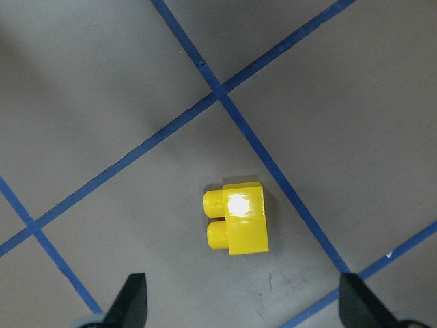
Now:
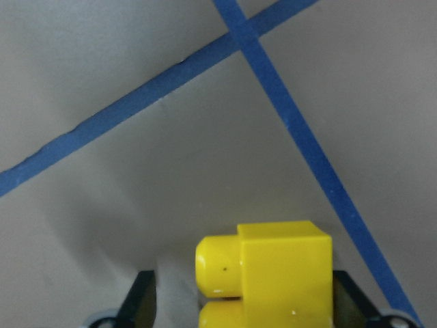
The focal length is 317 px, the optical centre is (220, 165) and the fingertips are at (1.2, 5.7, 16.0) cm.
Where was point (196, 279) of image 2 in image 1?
[204, 210]
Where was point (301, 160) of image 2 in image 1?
[253, 151]
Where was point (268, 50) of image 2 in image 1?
[232, 99]
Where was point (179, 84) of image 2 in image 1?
[190, 119]
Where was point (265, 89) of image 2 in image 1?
[232, 117]
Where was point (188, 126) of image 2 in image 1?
[196, 138]
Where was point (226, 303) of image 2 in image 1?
[219, 221]
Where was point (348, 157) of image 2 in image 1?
[277, 149]
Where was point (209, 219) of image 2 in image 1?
[209, 183]
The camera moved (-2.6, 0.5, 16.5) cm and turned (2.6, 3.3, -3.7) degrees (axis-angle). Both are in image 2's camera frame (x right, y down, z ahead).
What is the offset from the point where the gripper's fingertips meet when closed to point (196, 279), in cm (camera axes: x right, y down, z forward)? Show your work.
In image 1: (204, 210)
Lens distortion: small
Corrected for the turn = (204, 210) rotated by (-2.6, -3.3, 3.7) degrees = (182, 223)
Shift in y = 223 − 279 = -56 px
Pixels from centre = 223 − 165 = 58 px
Depth = (focal length × move down − pixels from centre × move ahead) / shift = (317 × 0.5 − 58 × 16.5) / (-56) = (158.5 − 957) / (-56) = -798.5 / (-56) = 14.3 cm
Right of the camera = (x − centre x) × depth / focal length = (196 − 220) × 14.3 / 317 = -1.1 cm
Down from the camera = (y − centre y) × depth / focal length = (279 − 165) × 14.3 / 317 = 5.1 cm
From the fingertips = (right, down, depth) − fingertips = (-1.1, 5.1, 14.3) − (1.2, 5.7, 16.0) = (-2.3, -0.6, -1.7) cm
Is that point where the fingertips would close? maybe
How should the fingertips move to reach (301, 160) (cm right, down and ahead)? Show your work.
In image 1: (253, 151)
Lens distortion: small
Corrected for the turn = (253, 151) rotated by (-2.6, -3.3, 3.7) degrees = (235, 167)
Shift in x = 235 − 301 = -66 px
Pixels from centre = 235 − 220 = 15 px
Depth = (focal length × move right − pixels from centre × move ahead) / shift = (317 × (-2.6) − 15 × 16.5) / (-66) = (-824.2 − 247.5) / (-66) = -1071.7 / (-66) = 16.2 cm
Right of the camera = (x − centre x) × depth / focal length = (301 − 220) × 16.2 / 317 = 4.1 cm
Down from the camera = (y − centre y) × depth / focal length = (160 − 165) × 16.2 / 317 = -0.3 cm
From the fingertips = (right, down, depth) − fingertips = (4.1, -0.3, 16.2) − (1.2, 5.7, 16.0) = (2.9, -6.0, 0.2) cm
Is that point where the fingertips would close? no
